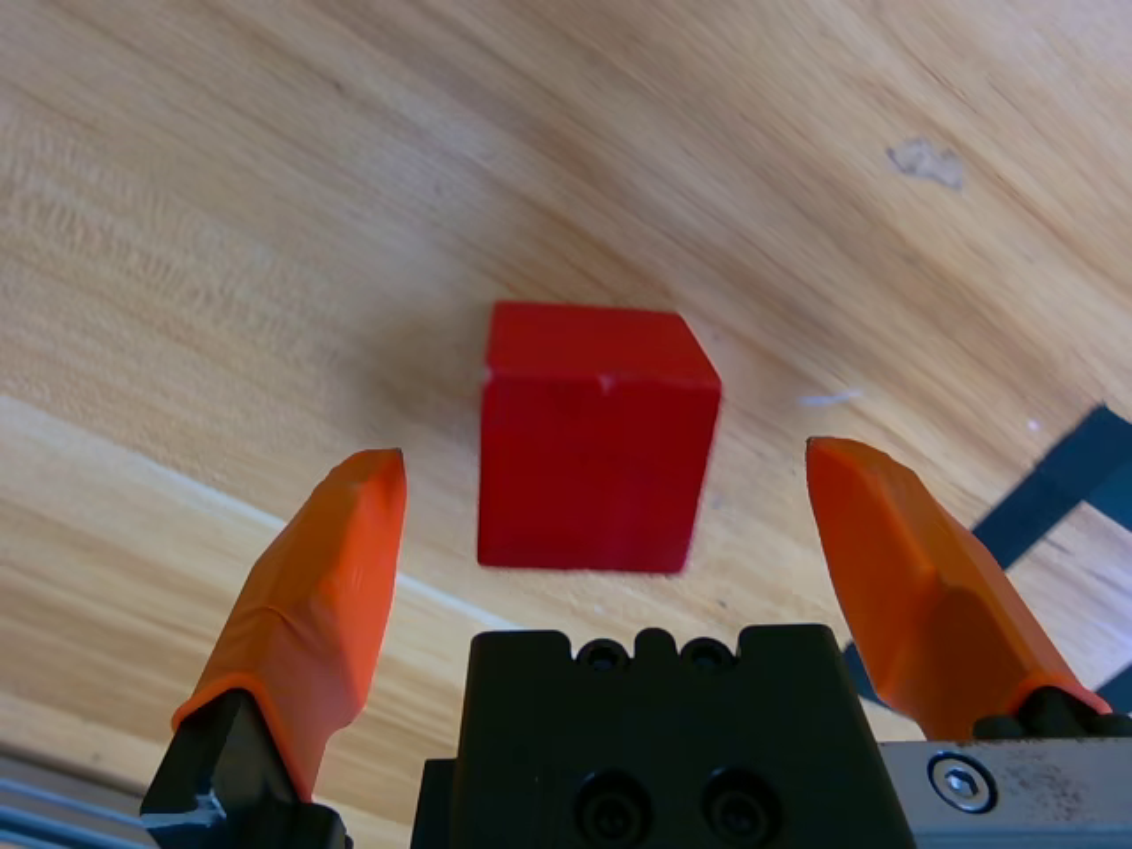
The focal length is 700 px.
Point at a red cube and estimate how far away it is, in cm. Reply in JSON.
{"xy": [598, 397], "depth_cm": 11.1}
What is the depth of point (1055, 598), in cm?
19.4
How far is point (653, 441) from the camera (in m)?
0.116
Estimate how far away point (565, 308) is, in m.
0.146
